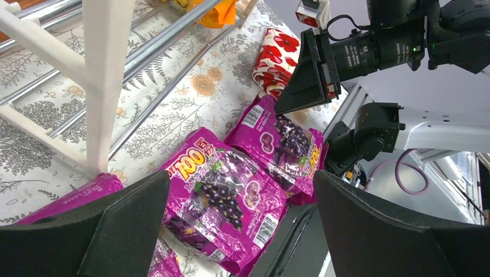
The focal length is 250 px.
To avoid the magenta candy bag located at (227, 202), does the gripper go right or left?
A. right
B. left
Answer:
A
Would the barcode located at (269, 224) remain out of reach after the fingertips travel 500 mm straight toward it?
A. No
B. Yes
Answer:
A
